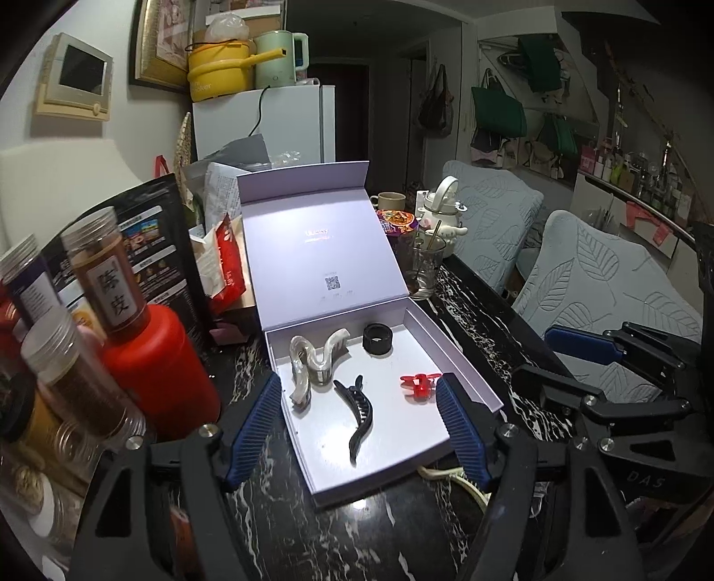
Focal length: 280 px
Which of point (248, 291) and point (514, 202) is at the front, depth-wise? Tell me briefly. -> I'd say point (248, 291).
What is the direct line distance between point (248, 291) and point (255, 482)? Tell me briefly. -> 25.5 cm
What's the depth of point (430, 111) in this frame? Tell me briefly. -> Close to 174.8 cm.
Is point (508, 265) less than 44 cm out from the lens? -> No.
